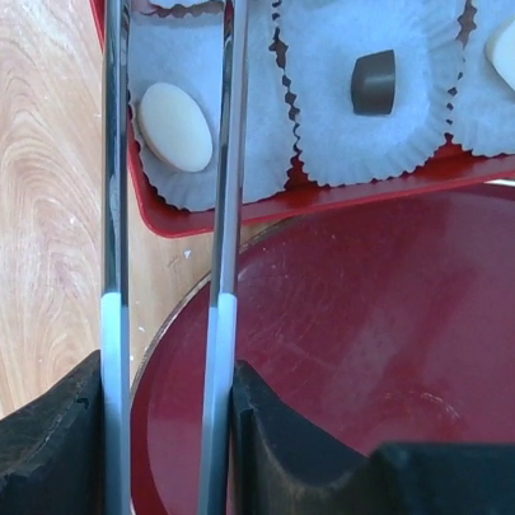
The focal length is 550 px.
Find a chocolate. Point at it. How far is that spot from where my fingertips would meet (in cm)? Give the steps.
Where the fingertips would meet: at (169, 367), depth ~ 14.9 cm
Chocolate: at (374, 68), depth ~ 22.1 cm
Forward = object depth - fingertip depth = 22.1 - 14.9 = 7.2 cm
Right of the fingertips ~ 8.0 cm
Down from the fingertips ~ -11.3 cm
Distance = sqrt(forward**2 + right**2 + down**2) = sqrt(7.2**2 + 8.0**2 + (-11.3)**2) = 15.6 cm
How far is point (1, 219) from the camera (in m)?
0.268
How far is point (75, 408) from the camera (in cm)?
10.7
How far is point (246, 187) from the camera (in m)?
0.237
